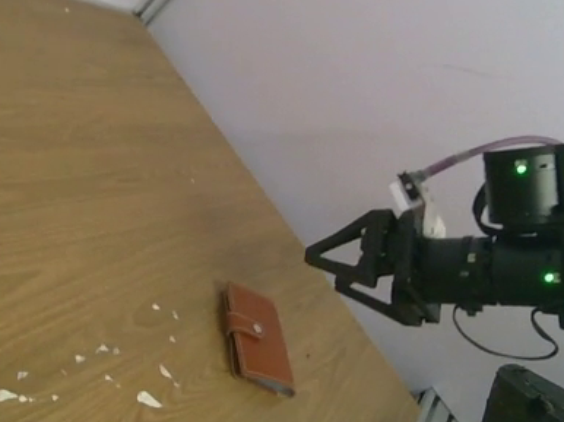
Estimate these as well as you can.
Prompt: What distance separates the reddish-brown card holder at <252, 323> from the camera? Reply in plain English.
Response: Maybe 0.551 meters.

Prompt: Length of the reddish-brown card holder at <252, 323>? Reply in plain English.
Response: About 0.101 meters.

